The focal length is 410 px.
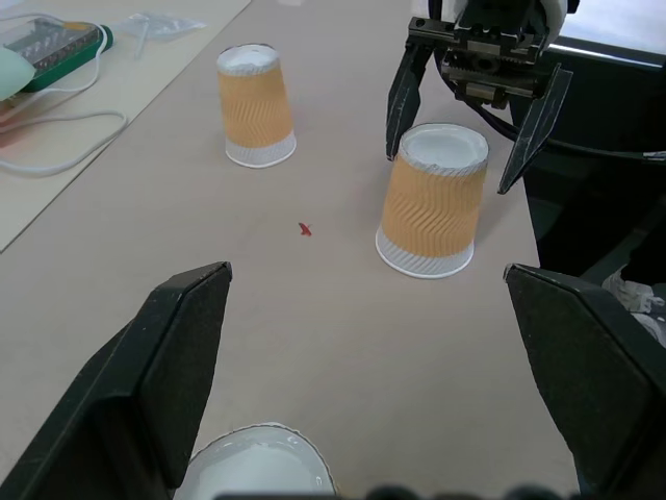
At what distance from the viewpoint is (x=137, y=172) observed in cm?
36.1

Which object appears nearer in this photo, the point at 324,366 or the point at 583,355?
the point at 583,355

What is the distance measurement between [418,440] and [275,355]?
91 mm

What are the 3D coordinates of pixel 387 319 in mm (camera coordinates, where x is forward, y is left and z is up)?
(260, -34, -44)

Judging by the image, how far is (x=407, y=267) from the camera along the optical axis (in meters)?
0.29

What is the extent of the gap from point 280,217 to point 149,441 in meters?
0.27

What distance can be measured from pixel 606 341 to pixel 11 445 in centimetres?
26.7

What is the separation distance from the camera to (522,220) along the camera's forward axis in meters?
0.32

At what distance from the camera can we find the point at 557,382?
0.08 metres

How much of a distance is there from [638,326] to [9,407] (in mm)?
284

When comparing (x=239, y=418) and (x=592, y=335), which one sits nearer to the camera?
(x=592, y=335)

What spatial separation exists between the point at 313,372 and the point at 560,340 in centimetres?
17.2

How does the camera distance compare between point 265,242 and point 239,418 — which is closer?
point 239,418

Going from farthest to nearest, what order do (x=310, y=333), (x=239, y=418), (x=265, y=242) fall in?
(x=265, y=242) > (x=310, y=333) > (x=239, y=418)

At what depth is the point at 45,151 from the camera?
15.05 inches

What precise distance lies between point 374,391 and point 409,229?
0.346ft

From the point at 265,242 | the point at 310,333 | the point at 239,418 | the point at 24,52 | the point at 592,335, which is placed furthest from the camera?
the point at 24,52

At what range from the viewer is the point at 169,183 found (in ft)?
1.15

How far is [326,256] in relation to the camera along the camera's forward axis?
29.5 centimetres

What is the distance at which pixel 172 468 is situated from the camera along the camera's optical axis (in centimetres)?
6.7

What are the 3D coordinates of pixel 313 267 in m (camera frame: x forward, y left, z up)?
(0.288, 0.014, -0.012)

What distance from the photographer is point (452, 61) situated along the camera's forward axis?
0.26 m

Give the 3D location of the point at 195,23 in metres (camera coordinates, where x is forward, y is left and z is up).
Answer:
(0.602, 0.205, 0.335)
